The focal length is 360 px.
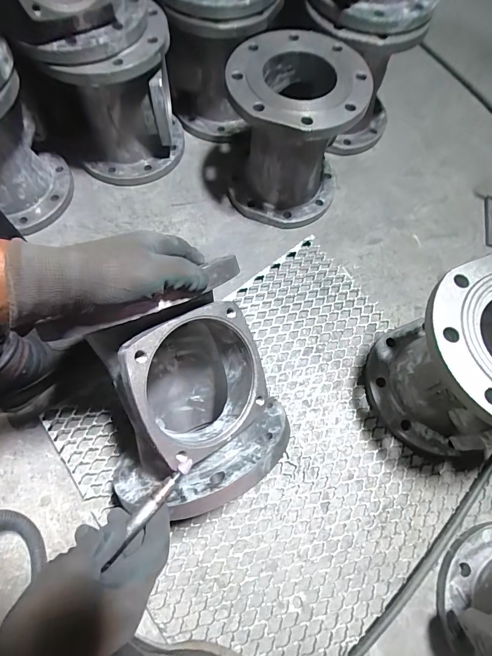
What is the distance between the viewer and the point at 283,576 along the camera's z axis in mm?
541

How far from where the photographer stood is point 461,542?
0.55 m

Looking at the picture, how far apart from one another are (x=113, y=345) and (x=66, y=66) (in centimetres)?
50.9

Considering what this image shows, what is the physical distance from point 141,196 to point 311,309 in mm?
460

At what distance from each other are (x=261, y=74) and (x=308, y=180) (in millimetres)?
204

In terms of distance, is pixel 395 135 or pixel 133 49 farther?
pixel 395 135

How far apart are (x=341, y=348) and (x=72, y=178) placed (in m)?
0.69

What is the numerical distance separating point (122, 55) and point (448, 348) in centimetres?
66.9

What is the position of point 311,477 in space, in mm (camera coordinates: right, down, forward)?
(108, 249, 596)

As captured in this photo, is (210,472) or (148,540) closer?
(148,540)

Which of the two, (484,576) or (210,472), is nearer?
(210,472)

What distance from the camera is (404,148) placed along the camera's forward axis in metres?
0.88

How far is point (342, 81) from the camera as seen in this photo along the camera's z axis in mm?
588

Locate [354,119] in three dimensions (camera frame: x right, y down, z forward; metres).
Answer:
(0.179, -0.343, 0.591)

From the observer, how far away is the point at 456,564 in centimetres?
53.7

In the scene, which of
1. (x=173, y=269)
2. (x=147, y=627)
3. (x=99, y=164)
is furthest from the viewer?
(x=99, y=164)

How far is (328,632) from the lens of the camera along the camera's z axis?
51.6cm

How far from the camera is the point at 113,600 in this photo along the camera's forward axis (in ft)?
0.86

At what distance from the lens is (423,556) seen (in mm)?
552

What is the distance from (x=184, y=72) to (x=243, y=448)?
0.73 metres

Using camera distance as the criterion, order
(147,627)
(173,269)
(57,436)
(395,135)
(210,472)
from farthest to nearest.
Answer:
1. (395,135)
2. (57,436)
3. (147,627)
4. (210,472)
5. (173,269)

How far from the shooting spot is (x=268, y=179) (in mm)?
731

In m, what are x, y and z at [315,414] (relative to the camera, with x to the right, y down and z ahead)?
(0.123, 0.154, 0.635)
